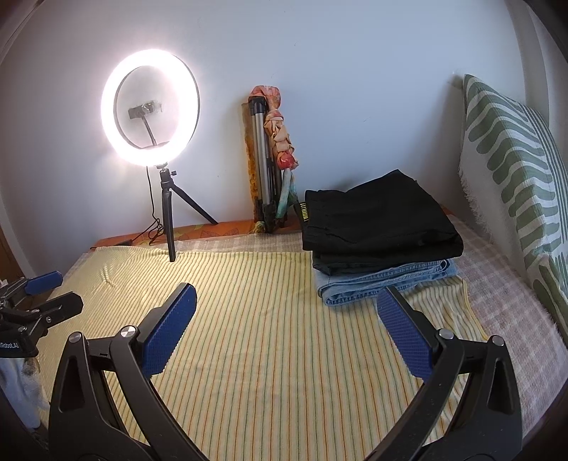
Checking: how far is the spot at pixel x=466, y=236 from my camera right now? Report lengths in cm.
about 39.5 centimeters
What's the camera's distance to the spot at pixel x=334, y=303? Report lengths in cm.
about 30.1 centimeters
Tell me how far into the scene the spot at pixel x=291, y=131 sits, measured from the camera. Report lengths in cm.
about 46.9 centimeters
Quick one: depth of the spot at pixel x=352, y=143? Report lengths in cm.
about 48.5 centimeters
the depth at the spot at pixel x=354, y=297? Report lengths in cm.
about 29.6 centimeters
Tell me how far into the scene the spot at pixel x=278, y=310 sits, measured from the camera. Report lengths in cm.
about 30.4 centimeters
Say the depth of the spot at pixel x=337, y=257. Report lengths in cm.
about 29.4 centimeters
